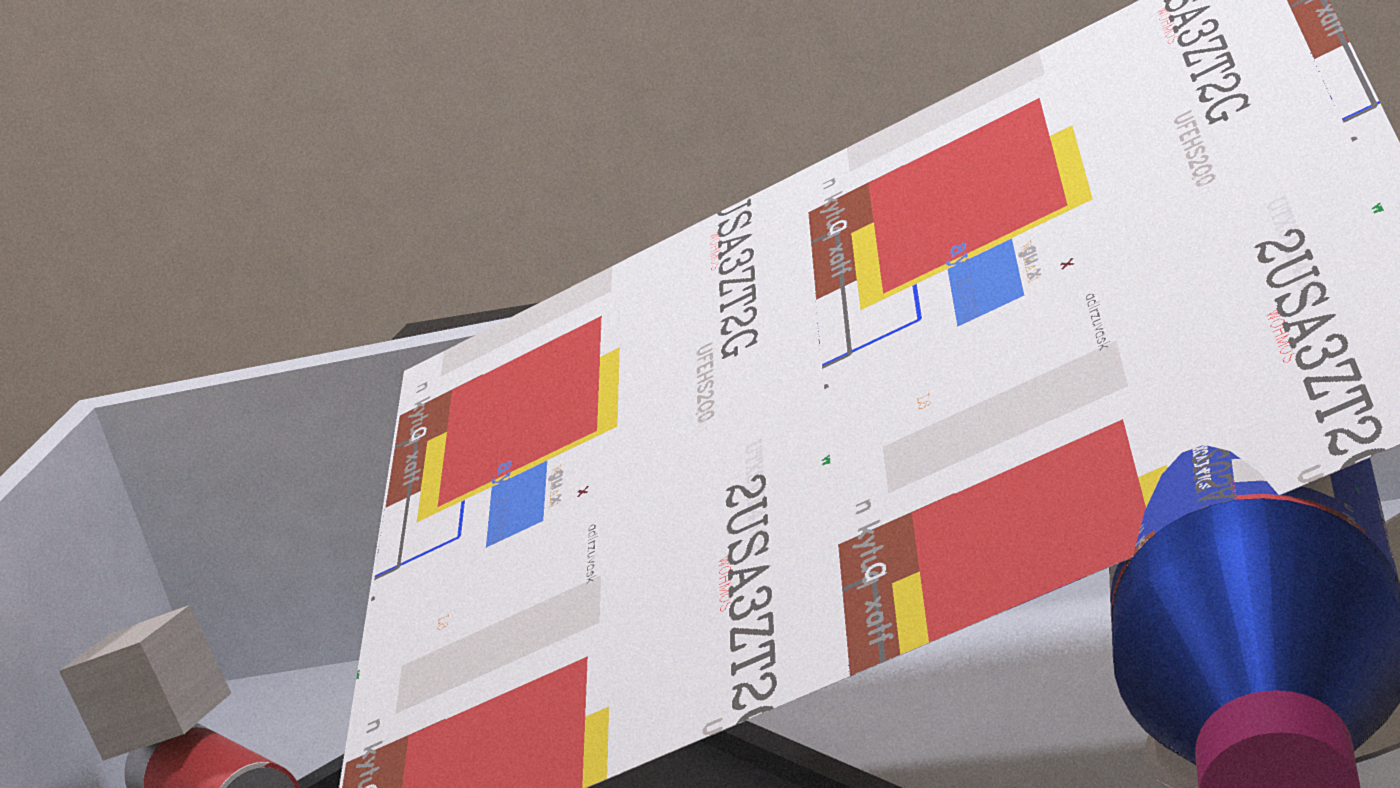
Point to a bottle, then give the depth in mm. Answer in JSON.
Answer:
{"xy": [1259, 622], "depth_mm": 439}

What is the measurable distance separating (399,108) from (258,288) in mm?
402

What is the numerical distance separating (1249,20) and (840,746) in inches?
9.86

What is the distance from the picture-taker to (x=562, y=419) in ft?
2.071

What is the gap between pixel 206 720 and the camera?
81.8cm

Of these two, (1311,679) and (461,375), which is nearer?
(1311,679)

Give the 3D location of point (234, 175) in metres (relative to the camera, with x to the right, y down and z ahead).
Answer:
(-0.707, -0.332, 3.386)

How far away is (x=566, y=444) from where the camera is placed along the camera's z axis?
0.621 meters

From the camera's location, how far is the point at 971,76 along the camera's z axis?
3025 millimetres

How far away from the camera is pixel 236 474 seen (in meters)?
0.808

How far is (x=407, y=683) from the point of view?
0.580 meters

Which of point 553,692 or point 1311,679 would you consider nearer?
point 1311,679

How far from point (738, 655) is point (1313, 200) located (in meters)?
0.172

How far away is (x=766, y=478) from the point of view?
0.560 meters

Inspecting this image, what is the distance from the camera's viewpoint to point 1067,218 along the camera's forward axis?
57.0 centimetres

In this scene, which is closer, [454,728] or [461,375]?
[454,728]

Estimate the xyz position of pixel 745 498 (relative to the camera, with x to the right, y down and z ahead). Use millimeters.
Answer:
(11, 26, 559)

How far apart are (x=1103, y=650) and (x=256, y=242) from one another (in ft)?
9.385
